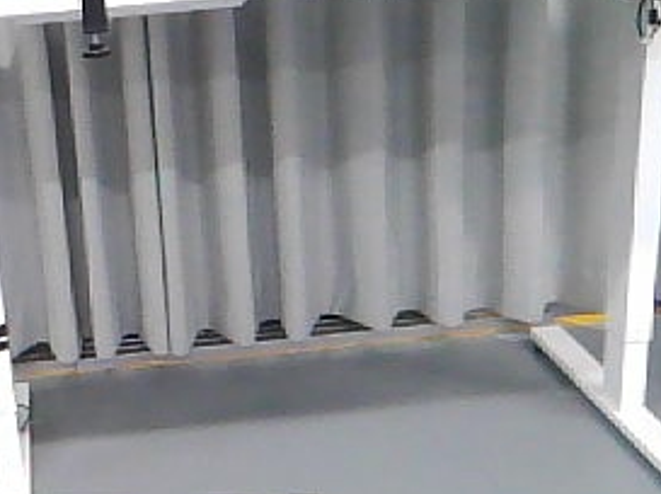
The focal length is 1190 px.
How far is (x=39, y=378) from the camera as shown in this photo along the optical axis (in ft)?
7.502

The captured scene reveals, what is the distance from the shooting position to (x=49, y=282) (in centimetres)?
224.0

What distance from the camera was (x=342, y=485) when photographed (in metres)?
1.924

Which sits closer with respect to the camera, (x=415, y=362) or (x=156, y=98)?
(x=156, y=98)

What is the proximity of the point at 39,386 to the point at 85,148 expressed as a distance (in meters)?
0.478

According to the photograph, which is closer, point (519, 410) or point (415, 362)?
point (519, 410)

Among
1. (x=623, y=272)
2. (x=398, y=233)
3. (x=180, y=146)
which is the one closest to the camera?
(x=623, y=272)

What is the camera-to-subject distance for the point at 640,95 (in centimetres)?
189.9

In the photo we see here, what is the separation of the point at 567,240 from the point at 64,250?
3.296 ft

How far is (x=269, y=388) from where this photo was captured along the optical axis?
7.355 feet

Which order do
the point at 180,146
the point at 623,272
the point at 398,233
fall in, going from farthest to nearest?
the point at 398,233 > the point at 180,146 > the point at 623,272

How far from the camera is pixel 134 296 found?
2.316 metres

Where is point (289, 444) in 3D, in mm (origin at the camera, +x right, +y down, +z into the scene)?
(-71, 338, 2044)

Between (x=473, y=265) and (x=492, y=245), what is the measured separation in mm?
54

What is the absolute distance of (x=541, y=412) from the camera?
214.5cm

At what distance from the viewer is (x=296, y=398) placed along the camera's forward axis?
2199mm

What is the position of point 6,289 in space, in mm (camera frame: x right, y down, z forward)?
(-628, 82, 2259)

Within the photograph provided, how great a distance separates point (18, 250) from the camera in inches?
87.78

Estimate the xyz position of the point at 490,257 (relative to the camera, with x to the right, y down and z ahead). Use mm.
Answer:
(314, 23, 2464)

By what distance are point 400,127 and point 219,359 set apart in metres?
0.572

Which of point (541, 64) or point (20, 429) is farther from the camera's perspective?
point (541, 64)

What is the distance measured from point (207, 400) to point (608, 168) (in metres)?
0.898

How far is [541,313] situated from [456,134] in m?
0.421
